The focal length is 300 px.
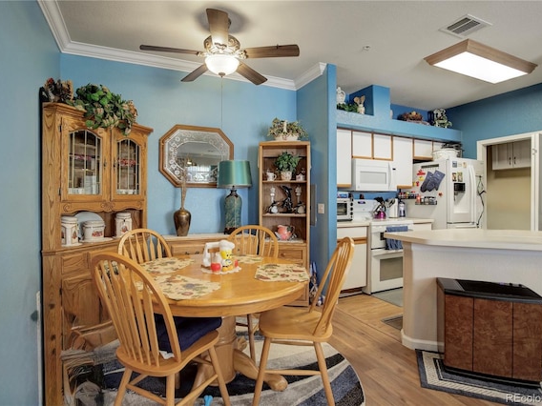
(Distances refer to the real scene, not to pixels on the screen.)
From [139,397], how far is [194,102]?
2709 mm

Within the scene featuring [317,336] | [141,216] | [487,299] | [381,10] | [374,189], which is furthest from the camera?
[374,189]

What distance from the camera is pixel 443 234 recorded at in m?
2.45

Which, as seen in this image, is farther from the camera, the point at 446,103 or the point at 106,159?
the point at 446,103

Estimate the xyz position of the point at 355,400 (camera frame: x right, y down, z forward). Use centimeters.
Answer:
(48, 114, 172)

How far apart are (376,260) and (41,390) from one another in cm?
330

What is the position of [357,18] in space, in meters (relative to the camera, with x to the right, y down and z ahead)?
(0.70, -1.50, 2.43)

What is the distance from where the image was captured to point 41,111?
6.52ft

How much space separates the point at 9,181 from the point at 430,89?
14.9ft

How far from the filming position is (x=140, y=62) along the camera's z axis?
297 cm

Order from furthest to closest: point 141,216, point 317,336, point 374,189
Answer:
point 374,189, point 141,216, point 317,336

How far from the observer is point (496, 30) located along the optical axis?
266 cm

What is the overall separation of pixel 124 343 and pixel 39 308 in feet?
3.30

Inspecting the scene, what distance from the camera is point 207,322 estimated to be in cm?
157

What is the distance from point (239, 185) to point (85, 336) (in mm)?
1832

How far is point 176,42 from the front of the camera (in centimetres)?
274

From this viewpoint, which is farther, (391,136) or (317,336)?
(391,136)

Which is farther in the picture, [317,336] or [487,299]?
[487,299]

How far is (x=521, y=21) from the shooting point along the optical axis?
253cm

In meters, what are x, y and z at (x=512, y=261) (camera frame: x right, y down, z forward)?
(1.74, 0.42, 2.18)

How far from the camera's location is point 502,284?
2118mm

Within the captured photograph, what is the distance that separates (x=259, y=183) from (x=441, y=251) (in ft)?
6.10

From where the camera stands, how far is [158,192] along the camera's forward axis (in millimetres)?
3071
